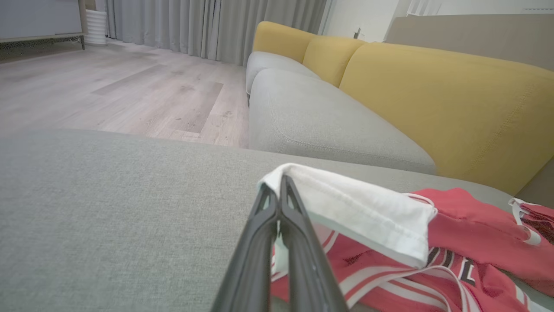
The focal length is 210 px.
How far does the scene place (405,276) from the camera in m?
0.169

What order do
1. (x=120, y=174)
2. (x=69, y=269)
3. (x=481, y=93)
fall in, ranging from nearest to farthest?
(x=69, y=269) < (x=120, y=174) < (x=481, y=93)

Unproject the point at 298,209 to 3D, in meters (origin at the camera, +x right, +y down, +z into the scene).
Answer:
(0.008, 0.017, 0.081)

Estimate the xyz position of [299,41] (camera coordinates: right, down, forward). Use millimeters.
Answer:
(268, -1436, 2445)

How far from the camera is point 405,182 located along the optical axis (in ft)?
1.244

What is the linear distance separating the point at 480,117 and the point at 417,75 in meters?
0.339

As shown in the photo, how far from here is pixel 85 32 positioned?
2054 millimetres

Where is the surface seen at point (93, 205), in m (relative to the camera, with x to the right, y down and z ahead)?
(-0.168, 0.037, 0.188)

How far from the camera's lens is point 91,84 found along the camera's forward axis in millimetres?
1366

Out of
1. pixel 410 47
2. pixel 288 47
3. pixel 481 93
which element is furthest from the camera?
pixel 288 47

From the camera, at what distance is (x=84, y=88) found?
4.247 feet

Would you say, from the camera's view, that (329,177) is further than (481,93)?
No

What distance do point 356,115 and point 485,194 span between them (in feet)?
1.446

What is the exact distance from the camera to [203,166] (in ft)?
0.920

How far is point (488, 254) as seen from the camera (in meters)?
0.192

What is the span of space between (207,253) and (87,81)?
1864 mm

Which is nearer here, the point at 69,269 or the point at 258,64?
the point at 69,269

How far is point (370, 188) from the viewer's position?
0.126 metres

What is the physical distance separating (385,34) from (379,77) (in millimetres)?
805

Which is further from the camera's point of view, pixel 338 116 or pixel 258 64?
pixel 258 64

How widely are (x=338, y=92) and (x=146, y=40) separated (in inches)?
127.91

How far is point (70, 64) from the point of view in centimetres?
161.1

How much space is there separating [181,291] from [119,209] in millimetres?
102
